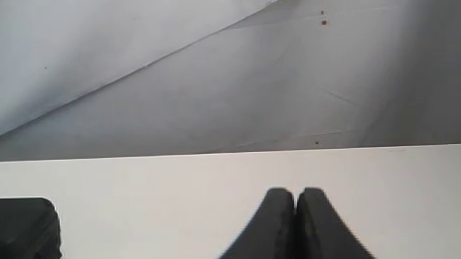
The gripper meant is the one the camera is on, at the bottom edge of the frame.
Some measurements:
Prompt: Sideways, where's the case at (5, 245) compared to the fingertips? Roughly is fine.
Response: 24 centimetres left

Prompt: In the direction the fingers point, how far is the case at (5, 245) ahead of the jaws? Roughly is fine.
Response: 26 centimetres

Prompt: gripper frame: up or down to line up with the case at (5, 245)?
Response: down

